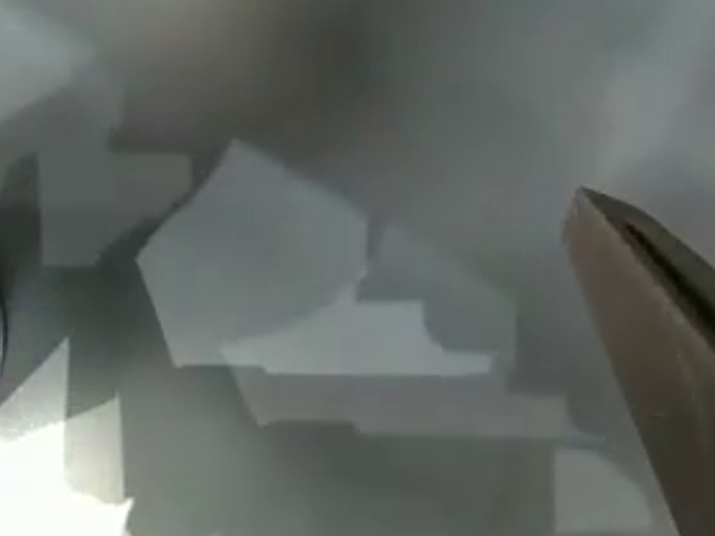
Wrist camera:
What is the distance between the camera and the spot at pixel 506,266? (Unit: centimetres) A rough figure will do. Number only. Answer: 20
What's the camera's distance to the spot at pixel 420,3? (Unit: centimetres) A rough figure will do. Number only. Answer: 22
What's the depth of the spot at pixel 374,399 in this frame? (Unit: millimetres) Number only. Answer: 191
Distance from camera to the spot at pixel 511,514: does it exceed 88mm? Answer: yes
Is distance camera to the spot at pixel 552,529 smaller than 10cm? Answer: no
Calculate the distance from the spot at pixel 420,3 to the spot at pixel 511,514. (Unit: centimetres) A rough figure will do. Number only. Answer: 12
